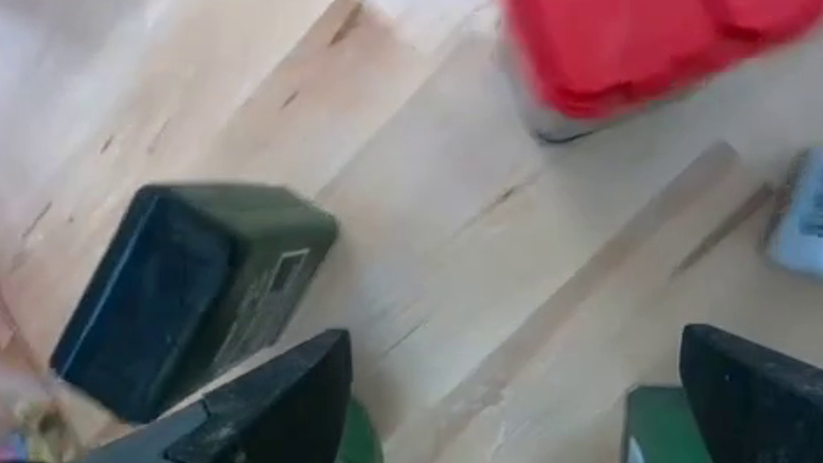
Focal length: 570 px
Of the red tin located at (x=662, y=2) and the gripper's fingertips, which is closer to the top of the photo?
The red tin located at (x=662, y=2)
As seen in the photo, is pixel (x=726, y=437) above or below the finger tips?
Below
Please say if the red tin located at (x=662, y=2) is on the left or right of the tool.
Right
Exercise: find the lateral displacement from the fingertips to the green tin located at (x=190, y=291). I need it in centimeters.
Left by 7.3 centimeters
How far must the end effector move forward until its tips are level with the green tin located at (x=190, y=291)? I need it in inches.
1.0 inches
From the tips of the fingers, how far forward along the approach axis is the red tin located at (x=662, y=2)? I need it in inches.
1.2 inches
